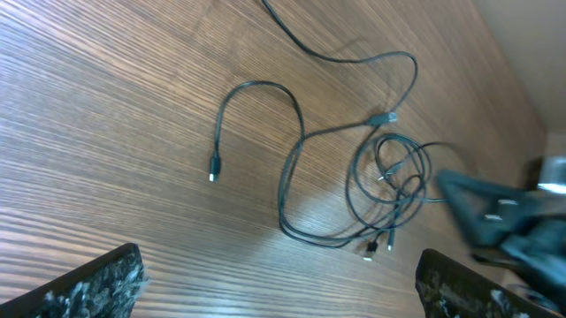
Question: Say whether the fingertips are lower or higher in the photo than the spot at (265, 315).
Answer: Higher.

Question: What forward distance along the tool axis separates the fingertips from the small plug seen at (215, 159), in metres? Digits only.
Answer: 0.175

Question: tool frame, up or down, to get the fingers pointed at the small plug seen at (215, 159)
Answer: down

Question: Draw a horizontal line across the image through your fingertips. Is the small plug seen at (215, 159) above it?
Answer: Yes.

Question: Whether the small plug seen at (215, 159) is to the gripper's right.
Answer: No.

